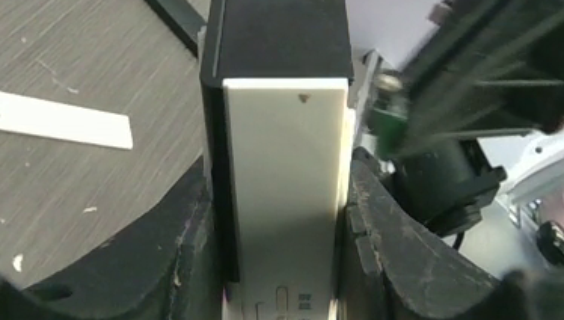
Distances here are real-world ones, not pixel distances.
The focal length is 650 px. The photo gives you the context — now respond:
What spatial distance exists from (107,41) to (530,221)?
665mm

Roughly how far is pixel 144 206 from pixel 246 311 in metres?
0.35

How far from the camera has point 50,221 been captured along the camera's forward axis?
1.378 ft

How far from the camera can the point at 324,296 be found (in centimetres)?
13.2

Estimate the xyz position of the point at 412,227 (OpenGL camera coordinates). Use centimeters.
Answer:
(2.0, -1.0, -10.0)

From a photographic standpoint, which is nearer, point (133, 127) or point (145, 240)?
point (145, 240)

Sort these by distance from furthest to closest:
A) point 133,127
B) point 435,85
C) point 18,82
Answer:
1. point 133,127
2. point 18,82
3. point 435,85

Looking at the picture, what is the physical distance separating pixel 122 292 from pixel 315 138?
39 millimetres

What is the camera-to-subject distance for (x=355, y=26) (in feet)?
2.75

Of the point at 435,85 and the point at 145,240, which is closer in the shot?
the point at 145,240

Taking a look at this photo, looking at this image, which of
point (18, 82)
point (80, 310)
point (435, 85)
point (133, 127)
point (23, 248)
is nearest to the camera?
point (80, 310)

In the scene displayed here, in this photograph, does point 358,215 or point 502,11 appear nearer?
point 358,215

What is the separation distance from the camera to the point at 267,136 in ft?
0.34

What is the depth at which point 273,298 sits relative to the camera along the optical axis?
0.13 metres

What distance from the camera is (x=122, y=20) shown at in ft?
1.83

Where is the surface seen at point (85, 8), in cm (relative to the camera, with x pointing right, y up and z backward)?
(-16.4, 12.6, -53.3)

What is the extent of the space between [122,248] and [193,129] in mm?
467

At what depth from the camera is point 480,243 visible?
2.601ft

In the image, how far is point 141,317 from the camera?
6.3 centimetres

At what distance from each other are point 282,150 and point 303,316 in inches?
1.86

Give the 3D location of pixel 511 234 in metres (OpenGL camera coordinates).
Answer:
(0.304, -0.097, -0.872)

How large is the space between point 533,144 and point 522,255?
1.191ft

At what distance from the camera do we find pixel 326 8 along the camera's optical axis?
0.346ft
